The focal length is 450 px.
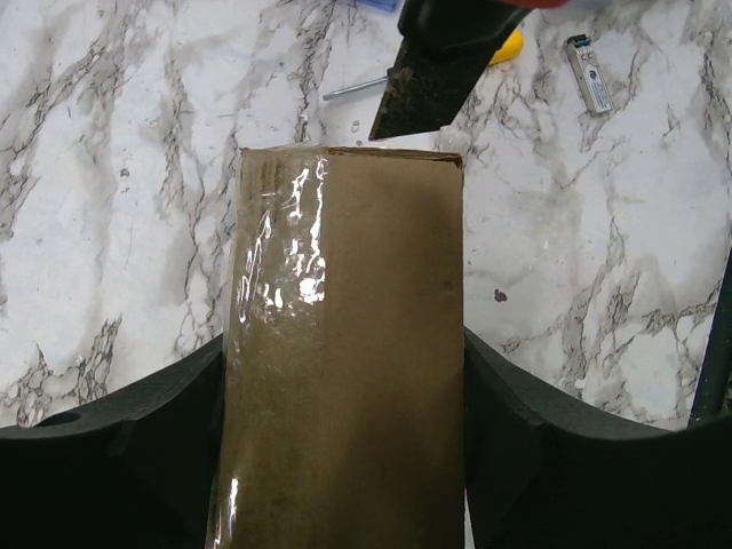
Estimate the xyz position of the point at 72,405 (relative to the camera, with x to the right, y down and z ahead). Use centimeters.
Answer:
(-19.6, 8.3, 29.3)

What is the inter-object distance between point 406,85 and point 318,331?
5.7 cm

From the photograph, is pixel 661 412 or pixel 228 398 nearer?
pixel 228 398

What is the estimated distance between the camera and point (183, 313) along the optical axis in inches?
11.85

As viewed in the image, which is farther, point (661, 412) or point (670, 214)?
point (670, 214)

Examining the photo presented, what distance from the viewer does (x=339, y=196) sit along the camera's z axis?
4.31 inches

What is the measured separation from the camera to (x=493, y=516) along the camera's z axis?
0.297ft

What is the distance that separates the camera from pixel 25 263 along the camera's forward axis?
0.308 metres

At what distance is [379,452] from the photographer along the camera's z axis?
103 mm

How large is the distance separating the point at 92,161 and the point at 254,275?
28.3 centimetres

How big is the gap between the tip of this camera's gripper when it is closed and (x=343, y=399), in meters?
0.047

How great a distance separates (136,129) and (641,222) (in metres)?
0.364

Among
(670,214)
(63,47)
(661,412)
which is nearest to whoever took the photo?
(661,412)

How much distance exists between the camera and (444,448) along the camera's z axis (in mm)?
107

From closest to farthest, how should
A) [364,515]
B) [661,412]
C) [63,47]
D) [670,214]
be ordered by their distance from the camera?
[364,515] < [661,412] < [670,214] < [63,47]

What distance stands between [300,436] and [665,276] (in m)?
0.297

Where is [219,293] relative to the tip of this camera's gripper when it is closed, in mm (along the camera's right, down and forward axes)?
(-96, -10, 154)

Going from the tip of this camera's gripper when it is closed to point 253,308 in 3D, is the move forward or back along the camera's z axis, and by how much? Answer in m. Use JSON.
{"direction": "back", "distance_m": 0.041}

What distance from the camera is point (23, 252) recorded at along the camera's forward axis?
0.309 metres

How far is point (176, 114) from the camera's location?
1.061ft

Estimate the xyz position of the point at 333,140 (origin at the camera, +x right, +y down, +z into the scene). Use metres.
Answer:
(-0.026, -0.100, 0.319)

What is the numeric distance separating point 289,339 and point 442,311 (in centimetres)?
3.8

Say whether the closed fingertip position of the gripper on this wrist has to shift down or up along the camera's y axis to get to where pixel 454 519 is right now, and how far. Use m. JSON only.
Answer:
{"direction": "down", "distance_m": 0.038}

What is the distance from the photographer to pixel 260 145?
1.049 feet

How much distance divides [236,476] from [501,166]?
27.5 centimetres

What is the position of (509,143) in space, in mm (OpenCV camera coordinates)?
(99, -97, 318)
